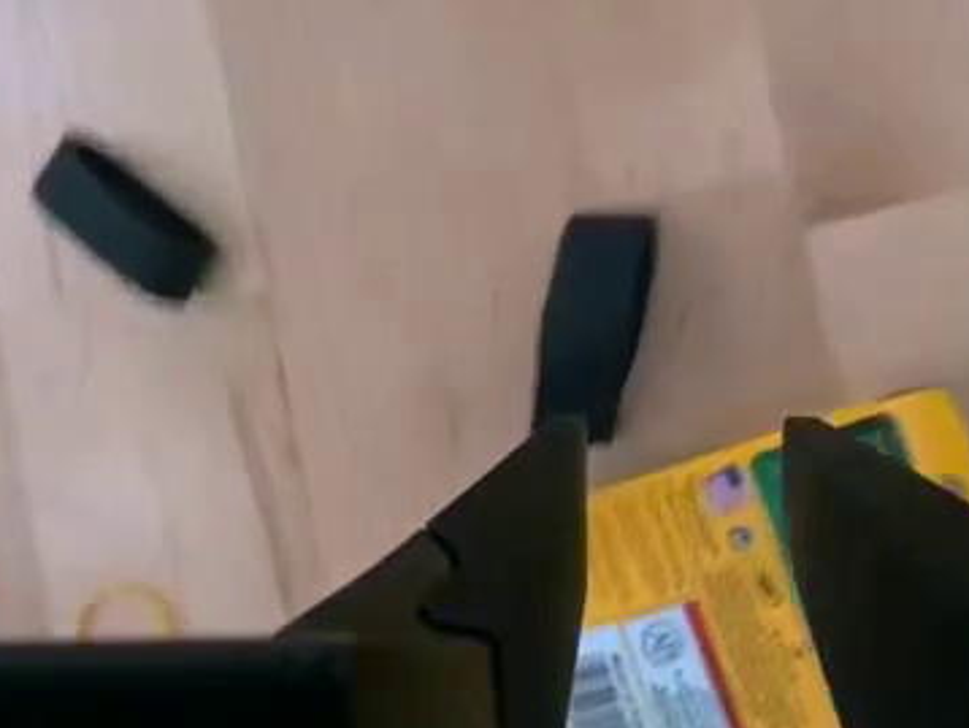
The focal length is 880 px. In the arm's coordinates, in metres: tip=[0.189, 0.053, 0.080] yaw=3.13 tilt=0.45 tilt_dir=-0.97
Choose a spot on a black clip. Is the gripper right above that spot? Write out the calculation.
Black clip: pixel (596, 317)
Where the gripper would land: (772, 390)
Gap right in the image ≈ -0.036 m
Gap up in the image ≈ 0.017 m
Image right, in the arm's axes = (cos(yaw), sin(yaw)) = (cos(3.13), sin(3.13)) = (-1.000, 0.012)
Image up, in the arm's axes = (-sin(yaw), cos(yaw)) = (-0.012, -1.000)
Move = gap right * image right + gap up * image up = -0.036 * (-1.000, 0.012) + 0.017 * (-0.012, -1.000) = (0.036, -0.017) m
New position = tip + move = (0.189, 0.053) + (0.036, -0.017) = (0.225, 0.036) m
Length of the move = sqrt(0.036^2 + (-0.017)^2) = 0.040 m
Lined up (within 0.02 m)? 0.040 >= 0.02, so no
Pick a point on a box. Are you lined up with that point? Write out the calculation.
Box: pixel (732, 610)
Where the gripper would land: (772, 390)
Gap right in the image ≈ -0.007 m
Gap up in the image ≈ -0.048 m
Image right, in the arm's axes = (cos(yaw), sin(yaw)) = (cos(3.13), sin(3.13)) = (-1.000, 0.012)
Image up, in the arm's axes = (-sin(yaw), cos(yaw)) = (-0.012, -1.000)
Move = gap right * image right + gap up * image up = -0.007 * (-1.000, 0.012) + (-0.048) * (-0.012, -1.000) = (0.008, 0.048) m
New position = tip + move = (0.189, 0.053) + (0.008, 0.048) = (0.197, 0.101) m
Length of the move = sqrt(0.008^2 + 0.048^2) = 0.049 m
Lined up (within 0.02 m)? 0.049 >= 0.02, so no
